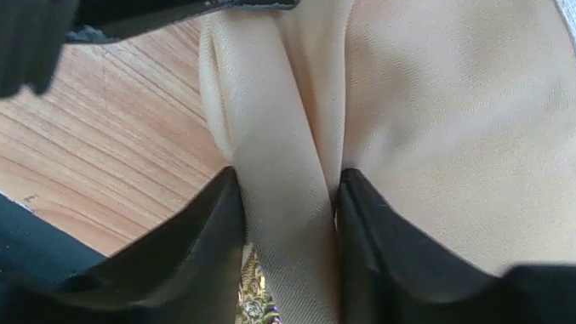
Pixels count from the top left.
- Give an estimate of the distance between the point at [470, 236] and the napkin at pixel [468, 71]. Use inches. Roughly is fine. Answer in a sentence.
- The actual distance between the point at [470, 236] and the napkin at pixel [468, 71] is close to 2 inches.
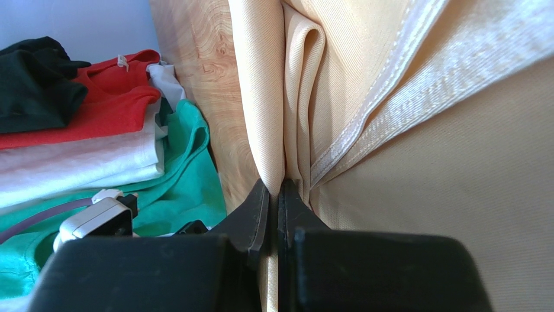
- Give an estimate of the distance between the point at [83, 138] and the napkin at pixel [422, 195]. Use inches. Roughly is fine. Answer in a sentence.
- The actual distance between the point at [83, 138] and the napkin at pixel [422, 195] is close to 14 inches.
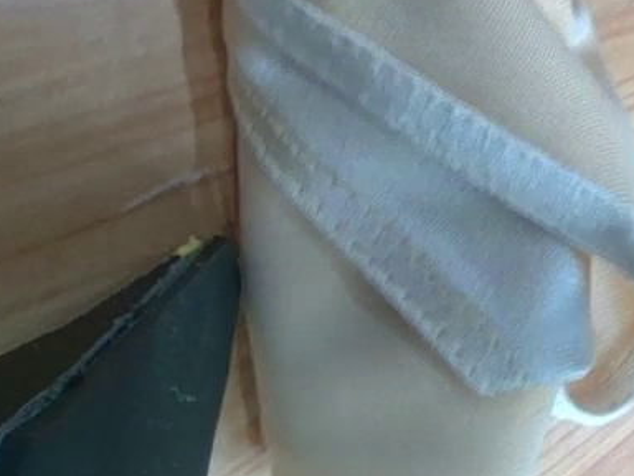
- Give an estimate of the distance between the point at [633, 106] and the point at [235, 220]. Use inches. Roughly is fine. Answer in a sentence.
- The actual distance between the point at [633, 106] and the point at [235, 220] is close to 4 inches.
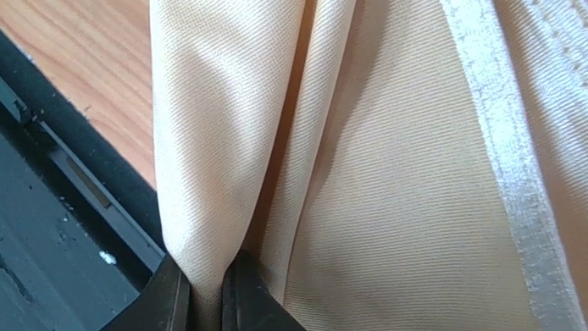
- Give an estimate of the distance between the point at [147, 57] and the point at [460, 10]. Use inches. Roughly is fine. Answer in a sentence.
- The actual distance between the point at [147, 57] and the point at [460, 10] is close to 3 inches.
